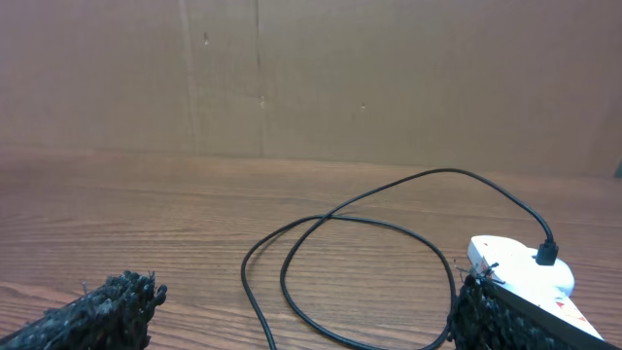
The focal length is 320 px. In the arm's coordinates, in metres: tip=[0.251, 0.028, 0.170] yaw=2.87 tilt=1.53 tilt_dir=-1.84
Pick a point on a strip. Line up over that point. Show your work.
Strip: at (515, 264)
Spot straight below the gripper: below the image
Error right in the image ≈ 0.193 m
Error up in the image ≈ 0.156 m
Image right, in the arm's axes = (cos(yaw), sin(yaw)) = (cos(2.87), sin(2.87)) = (-0.963, 0.268)
Image up, in the arm's axes = (-sin(yaw), cos(yaw)) = (-0.268, -0.963)
Move = error right × image right + error up × image up = 0.193 × (-0.963, 0.268) + 0.156 × (-0.268, -0.963) = (-0.228, -0.099) m
Goal = tip + move = (0.251, 0.028) + (-0.228, -0.099) = (0.023, -0.071) m
Distance to move = √((-0.228)² + (-0.099)²) = 0.249 m
Already lined up (within 0.02 m)? 0.249 ≥ 0.02, so no
